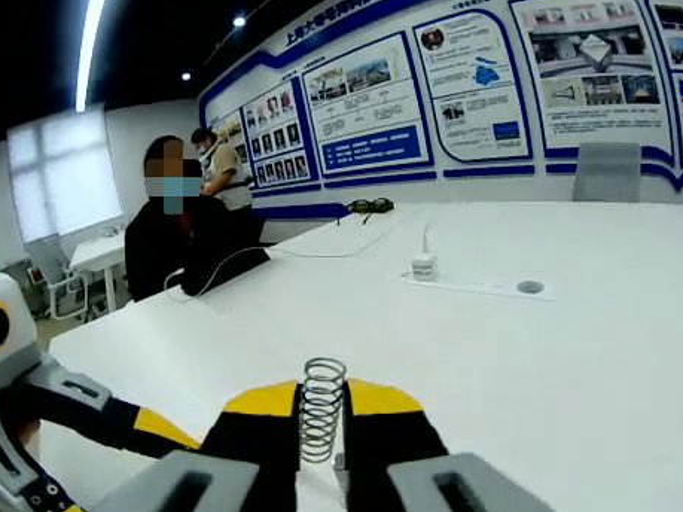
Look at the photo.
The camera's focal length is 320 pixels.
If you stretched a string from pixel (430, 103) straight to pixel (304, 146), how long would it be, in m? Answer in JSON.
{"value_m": 1.4}
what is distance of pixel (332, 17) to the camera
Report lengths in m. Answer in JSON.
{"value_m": 2.2}
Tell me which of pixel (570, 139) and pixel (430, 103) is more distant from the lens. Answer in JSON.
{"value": "pixel (430, 103)"}
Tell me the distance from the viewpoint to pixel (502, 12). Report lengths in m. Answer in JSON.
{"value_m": 1.4}
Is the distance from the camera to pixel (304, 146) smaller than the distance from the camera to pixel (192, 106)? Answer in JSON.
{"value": true}
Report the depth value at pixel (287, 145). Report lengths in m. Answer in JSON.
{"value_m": 3.1}
